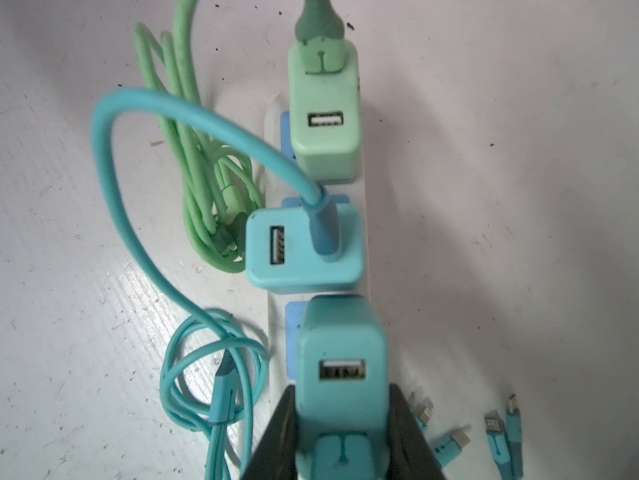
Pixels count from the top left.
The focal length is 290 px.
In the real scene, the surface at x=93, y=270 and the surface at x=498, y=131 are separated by 25.4 cm, point to point.
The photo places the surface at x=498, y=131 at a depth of 17.0 cm.
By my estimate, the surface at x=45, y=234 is 18.2 cm from the camera.
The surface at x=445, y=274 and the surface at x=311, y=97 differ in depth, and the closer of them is the surface at x=311, y=97.
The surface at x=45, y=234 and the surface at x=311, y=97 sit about 18.0 cm from each other.
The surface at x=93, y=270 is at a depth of 17.9 cm.
